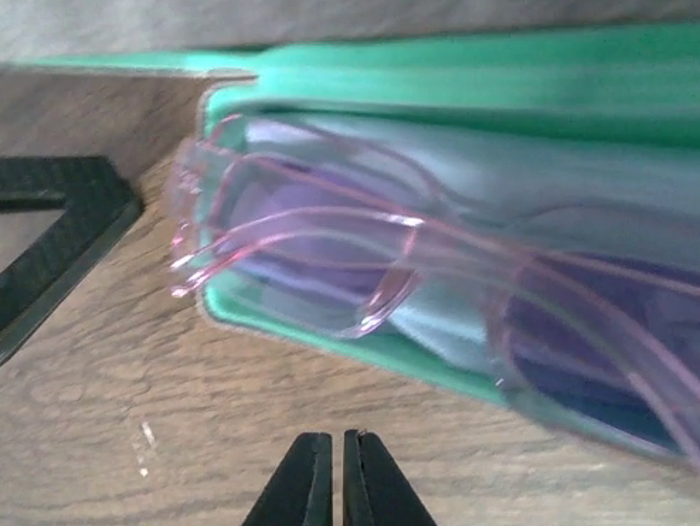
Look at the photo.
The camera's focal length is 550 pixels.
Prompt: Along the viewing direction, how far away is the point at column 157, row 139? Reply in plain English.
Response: The depth is 18.0 cm.

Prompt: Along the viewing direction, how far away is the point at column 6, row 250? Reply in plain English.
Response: The depth is 24.6 cm.

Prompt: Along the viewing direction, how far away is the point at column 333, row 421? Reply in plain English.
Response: The depth is 16.0 cm.

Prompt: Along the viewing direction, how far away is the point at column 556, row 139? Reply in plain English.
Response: The depth is 10.9 cm.

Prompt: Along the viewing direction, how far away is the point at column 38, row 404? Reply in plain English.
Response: The depth is 25.2 cm.

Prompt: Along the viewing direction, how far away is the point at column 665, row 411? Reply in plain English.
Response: The depth is 9.8 cm.

